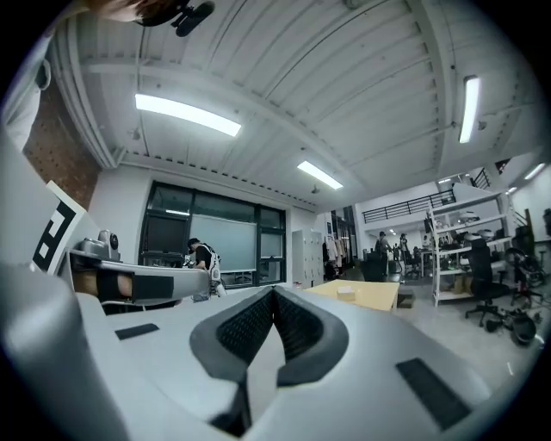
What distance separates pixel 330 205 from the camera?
13.376 ft

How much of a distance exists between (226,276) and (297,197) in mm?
2912

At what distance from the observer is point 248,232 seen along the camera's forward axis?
3.293 meters

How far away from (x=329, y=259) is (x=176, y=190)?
15.417ft

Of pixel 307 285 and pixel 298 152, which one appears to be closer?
pixel 298 152

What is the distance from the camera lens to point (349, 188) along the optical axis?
3147 mm

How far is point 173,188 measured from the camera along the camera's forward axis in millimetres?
2393

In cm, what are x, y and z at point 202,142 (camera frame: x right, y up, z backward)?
(-113.1, 127.6, -173.5)

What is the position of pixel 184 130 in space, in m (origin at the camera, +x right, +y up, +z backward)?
(-1.303, 1.348, -1.449)

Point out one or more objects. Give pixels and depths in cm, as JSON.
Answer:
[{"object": "box", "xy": [347, 293], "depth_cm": 103.7}]

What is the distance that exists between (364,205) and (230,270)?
18.919ft

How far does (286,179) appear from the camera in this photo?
9.502ft

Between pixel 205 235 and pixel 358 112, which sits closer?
pixel 358 112

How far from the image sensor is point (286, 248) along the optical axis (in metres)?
3.728

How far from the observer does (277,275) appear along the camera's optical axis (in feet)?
12.001

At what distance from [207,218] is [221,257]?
933 millimetres

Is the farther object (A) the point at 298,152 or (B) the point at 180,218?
(B) the point at 180,218

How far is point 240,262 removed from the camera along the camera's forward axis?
9.897ft
